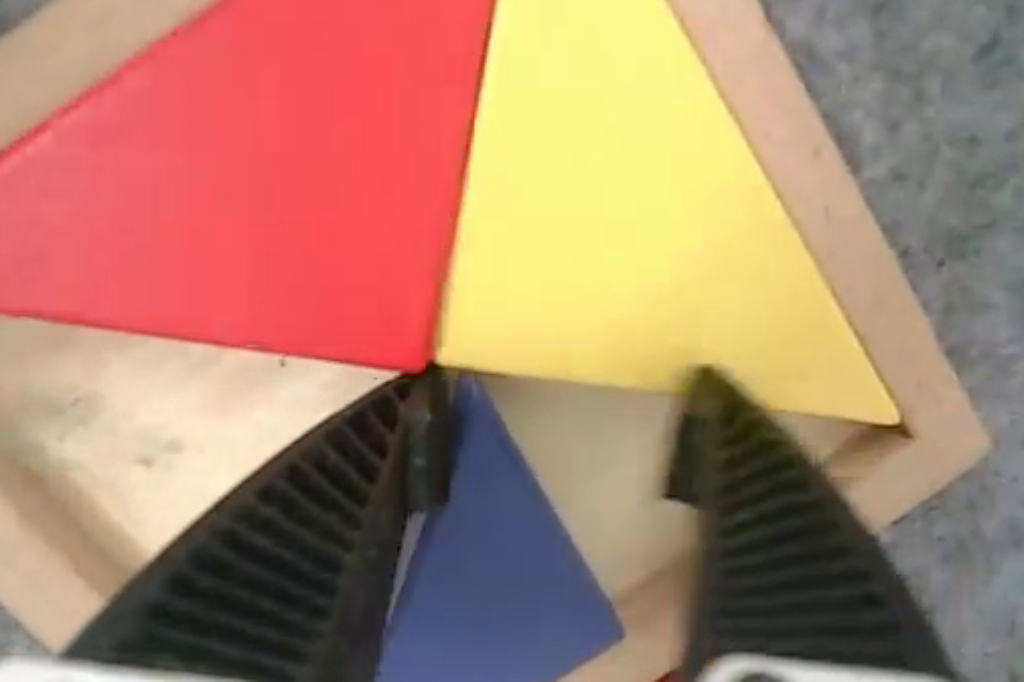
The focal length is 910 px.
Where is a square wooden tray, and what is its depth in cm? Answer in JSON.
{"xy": [771, 49], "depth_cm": 11.7}
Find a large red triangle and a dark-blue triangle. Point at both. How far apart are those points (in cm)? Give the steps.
Large red triangle: at (242, 189), depth ≈ 10.9 cm
Dark-blue triangle: at (485, 577), depth ≈ 13.3 cm
Offset in the image plane ≈ 6.1 cm
Depth offset = 13.3 - 10.9 = 2.4 cm
Straight-line distance = √(offset in the image plane² + depth offset²) = √(6.1² + 2.4²) = 6.6 cm
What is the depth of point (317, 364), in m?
0.123
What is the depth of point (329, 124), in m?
0.108
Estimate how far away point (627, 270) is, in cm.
12.1
